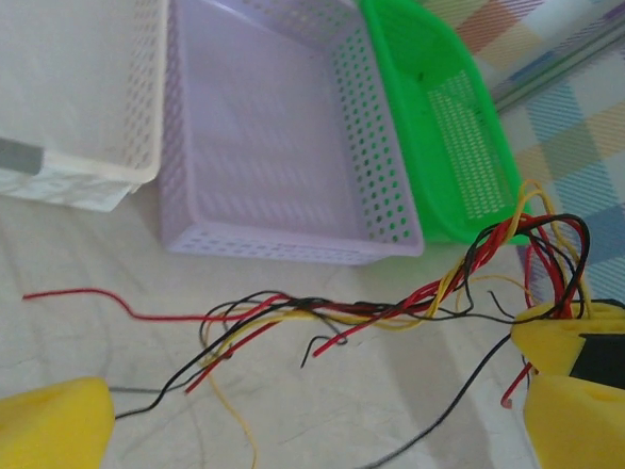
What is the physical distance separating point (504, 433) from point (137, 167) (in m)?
0.550

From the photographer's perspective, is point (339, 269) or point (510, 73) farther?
point (510, 73)

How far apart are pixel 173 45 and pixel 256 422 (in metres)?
0.309

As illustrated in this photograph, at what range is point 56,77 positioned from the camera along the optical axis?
33.5cm

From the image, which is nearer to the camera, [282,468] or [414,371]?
[282,468]

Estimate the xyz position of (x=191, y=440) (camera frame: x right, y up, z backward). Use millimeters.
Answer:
(-89, -151, -303)

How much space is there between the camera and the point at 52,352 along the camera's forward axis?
27.1 centimetres

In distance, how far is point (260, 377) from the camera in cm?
35.6

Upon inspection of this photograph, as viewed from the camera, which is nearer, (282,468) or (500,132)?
(282,468)

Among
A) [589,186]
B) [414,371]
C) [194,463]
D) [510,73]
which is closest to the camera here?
[194,463]

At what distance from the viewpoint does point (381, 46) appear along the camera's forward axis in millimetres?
503

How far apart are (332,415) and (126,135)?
0.997 ft

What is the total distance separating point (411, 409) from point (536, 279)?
493mm

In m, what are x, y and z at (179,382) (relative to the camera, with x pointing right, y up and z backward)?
(-0.101, -0.111, -0.314)

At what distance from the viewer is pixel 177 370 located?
316 mm

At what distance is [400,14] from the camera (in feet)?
1.984

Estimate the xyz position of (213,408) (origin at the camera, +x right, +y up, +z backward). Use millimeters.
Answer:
(-77, -135, -322)

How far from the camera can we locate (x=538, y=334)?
24.2 centimetres

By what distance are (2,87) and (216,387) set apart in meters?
0.275

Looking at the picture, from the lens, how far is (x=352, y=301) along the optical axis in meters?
0.457

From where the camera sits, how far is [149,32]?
0.336 meters

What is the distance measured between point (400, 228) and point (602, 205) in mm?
513

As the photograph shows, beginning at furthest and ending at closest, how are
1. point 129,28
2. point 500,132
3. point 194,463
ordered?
point 500,132 > point 129,28 > point 194,463
